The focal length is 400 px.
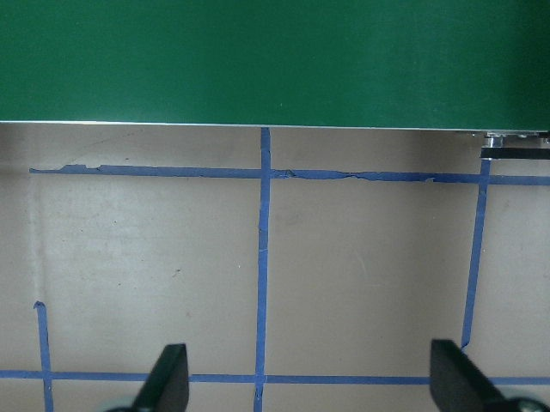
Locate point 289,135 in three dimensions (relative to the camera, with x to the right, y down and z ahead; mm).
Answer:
(13, -75, 423)

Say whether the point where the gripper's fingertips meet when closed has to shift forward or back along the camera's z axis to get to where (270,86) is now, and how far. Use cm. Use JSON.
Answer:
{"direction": "forward", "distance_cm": 18.4}

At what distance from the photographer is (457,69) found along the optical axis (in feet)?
1.132

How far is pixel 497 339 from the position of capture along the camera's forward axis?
1.532 feet

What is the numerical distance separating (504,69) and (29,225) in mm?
495

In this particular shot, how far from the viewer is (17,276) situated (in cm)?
44.3

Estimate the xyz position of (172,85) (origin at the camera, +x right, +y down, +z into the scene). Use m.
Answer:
(-0.090, -0.104, 0.343)

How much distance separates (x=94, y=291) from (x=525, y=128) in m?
0.464

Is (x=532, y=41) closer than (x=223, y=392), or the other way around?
(x=532, y=41)

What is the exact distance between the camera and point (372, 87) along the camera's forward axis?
345 millimetres

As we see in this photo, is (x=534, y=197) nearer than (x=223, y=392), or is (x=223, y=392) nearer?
(x=534, y=197)

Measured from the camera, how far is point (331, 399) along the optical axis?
475mm

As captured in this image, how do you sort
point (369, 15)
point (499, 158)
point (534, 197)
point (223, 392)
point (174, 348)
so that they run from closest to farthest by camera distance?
point (174, 348) → point (369, 15) → point (499, 158) → point (534, 197) → point (223, 392)

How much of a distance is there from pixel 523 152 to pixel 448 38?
13.4 centimetres

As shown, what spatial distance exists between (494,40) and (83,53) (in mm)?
352

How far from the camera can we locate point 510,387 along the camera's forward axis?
1.566 feet

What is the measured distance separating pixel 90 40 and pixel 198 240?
218 millimetres

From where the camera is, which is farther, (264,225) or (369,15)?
(264,225)

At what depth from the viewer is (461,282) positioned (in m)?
0.454

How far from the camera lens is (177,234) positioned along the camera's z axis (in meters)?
0.439

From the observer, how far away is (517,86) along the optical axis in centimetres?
34.8

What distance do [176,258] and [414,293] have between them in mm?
271

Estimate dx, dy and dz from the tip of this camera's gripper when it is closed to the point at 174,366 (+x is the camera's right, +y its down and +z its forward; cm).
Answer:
(-4.5, -0.6, -3.2)

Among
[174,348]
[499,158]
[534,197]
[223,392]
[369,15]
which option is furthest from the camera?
[223,392]

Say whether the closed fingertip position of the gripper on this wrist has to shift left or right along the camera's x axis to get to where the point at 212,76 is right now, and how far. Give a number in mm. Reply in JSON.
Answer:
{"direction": "left", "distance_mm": 67}

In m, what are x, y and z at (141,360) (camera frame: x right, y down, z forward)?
(-0.157, 0.179, 0.463)

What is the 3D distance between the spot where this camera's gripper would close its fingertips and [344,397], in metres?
0.365
